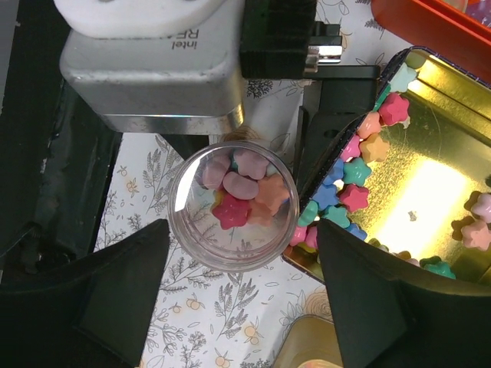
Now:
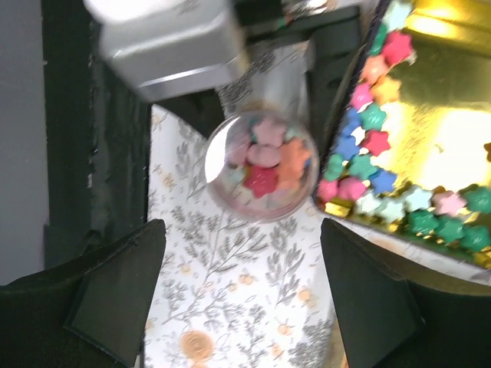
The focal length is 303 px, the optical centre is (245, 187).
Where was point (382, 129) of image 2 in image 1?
[363, 186]
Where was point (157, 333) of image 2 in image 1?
hidden
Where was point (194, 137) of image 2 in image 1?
[169, 147]
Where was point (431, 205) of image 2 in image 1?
hidden
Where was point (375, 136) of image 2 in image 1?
[355, 192]
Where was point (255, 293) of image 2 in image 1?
[200, 320]
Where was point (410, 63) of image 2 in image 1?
[403, 127]
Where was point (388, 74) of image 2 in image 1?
[380, 133]
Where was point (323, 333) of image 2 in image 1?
out of view
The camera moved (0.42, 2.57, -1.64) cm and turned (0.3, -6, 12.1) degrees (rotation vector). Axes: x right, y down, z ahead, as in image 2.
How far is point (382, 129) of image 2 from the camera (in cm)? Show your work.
Match in image 1: (363, 186)
Lens distortion: small
Corrected for the turn = (363, 186) rotated by (-0.3, 6, -12.1) degrees = (398, 158)
Parallax in y = 158 - 129 = 29 px
Pixels from centre = 158 - 187 = -29 px
Depth = (focal length * move down - pixels from centre * move ahead) / parallax = (303 * 2.57 - (-29) * (-1.64)) / 29 = (778.71 - 47.56) / 29 = 731.15 / 29 = 25.2 cm
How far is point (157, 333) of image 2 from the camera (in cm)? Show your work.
Match in image 1: hidden, so can't triangulate
Depth: about 35.1 cm
